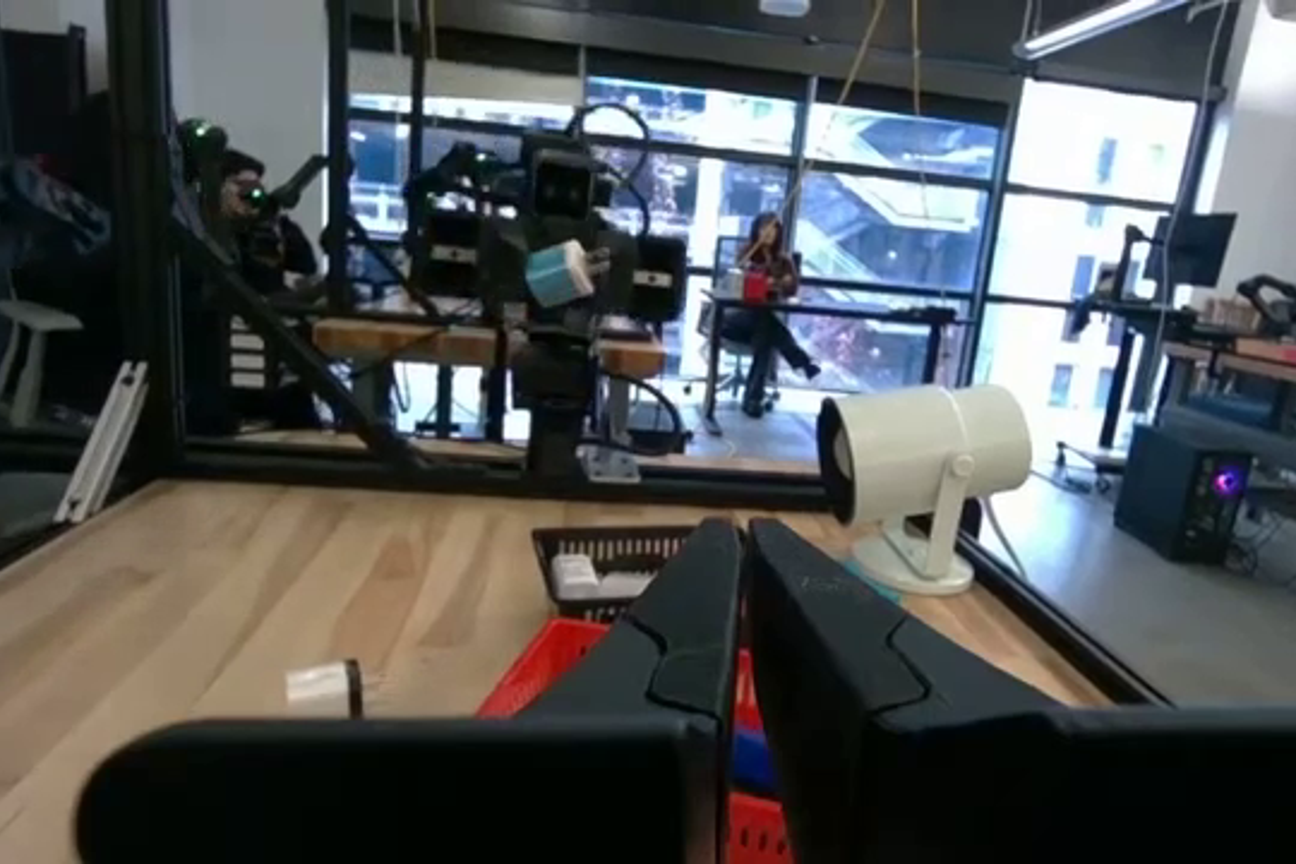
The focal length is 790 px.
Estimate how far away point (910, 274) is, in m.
4.499
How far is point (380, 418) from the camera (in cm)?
73.7
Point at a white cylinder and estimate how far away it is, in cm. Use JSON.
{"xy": [925, 457], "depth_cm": 60.2}
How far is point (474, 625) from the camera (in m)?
0.515
